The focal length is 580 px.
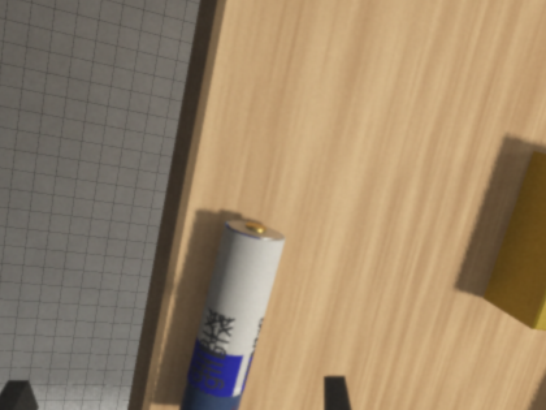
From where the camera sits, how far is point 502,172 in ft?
0.670

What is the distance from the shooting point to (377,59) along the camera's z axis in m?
0.178

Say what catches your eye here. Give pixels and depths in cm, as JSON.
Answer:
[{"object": "battery", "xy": [229, 328], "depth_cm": 16.6}]

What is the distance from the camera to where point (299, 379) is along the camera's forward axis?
7.86 inches

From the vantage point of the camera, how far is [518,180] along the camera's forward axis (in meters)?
0.207

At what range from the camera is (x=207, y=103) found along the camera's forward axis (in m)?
0.166

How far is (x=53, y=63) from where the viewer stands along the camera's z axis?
0.817m
